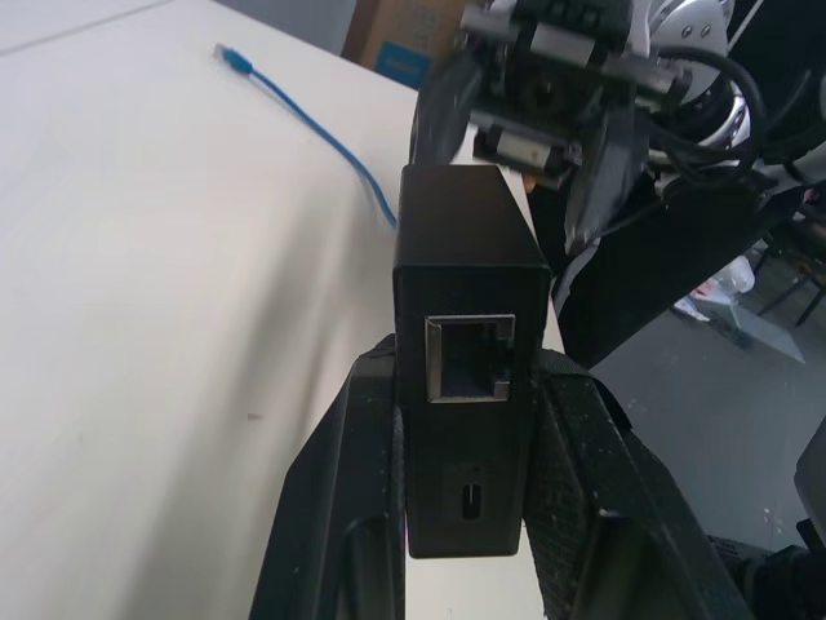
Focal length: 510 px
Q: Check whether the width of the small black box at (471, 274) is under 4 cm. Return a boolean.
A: True
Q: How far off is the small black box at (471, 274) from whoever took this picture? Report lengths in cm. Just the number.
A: 6.8
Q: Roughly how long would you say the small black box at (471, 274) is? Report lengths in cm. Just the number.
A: 7.4
